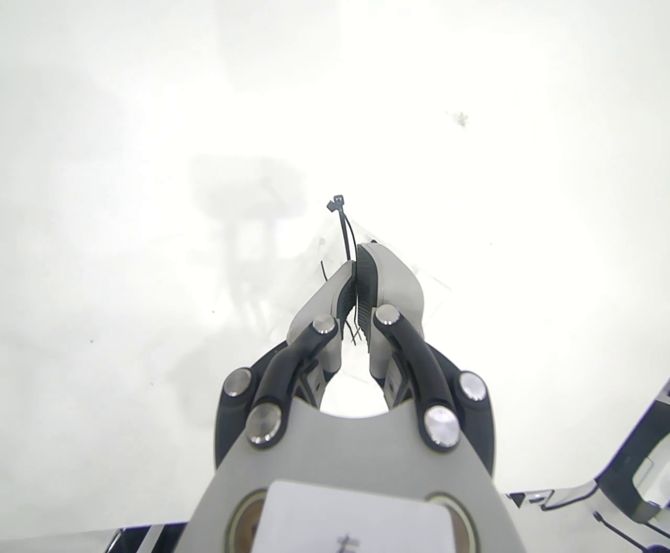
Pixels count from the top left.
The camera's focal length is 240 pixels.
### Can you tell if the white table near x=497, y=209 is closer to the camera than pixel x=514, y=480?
Yes

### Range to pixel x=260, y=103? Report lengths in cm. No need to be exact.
14 centimetres

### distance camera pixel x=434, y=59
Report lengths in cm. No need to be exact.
16 centimetres

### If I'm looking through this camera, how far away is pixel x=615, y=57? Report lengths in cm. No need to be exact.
18 centimetres

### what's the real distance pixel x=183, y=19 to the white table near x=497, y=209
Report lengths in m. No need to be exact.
0.24 metres

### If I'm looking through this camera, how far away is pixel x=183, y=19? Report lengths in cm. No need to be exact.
13 centimetres

